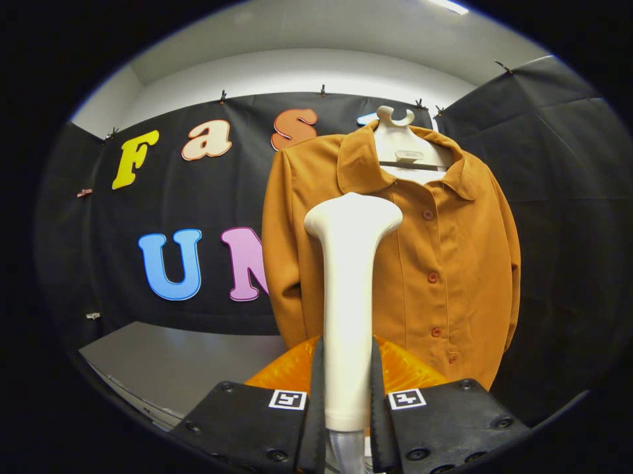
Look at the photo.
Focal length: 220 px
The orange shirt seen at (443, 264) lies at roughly 10.7 inches from the camera.
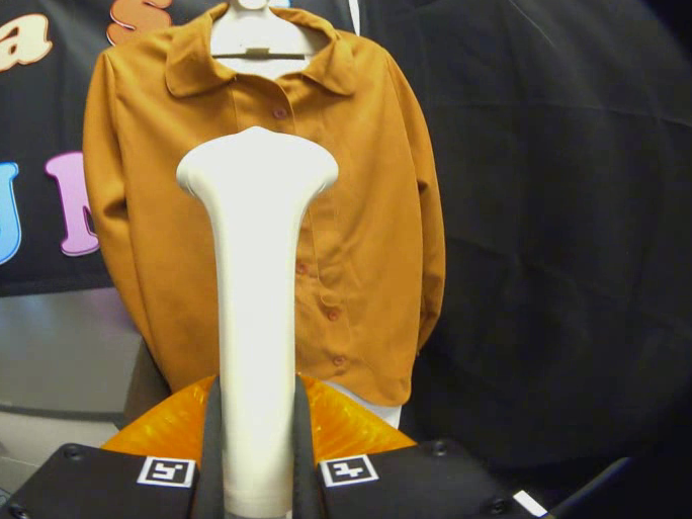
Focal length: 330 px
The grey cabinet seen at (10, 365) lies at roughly 8.0 inches from the camera.
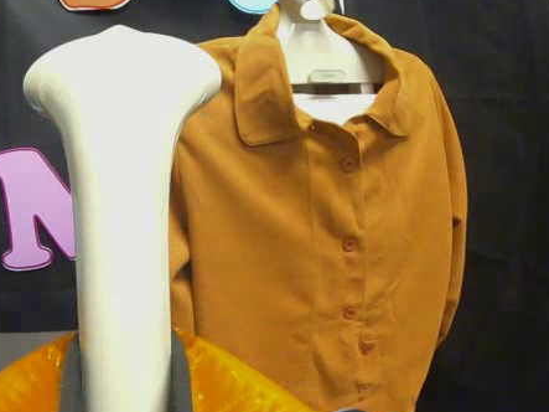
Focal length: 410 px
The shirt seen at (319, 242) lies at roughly 17.7 inches from the camera.
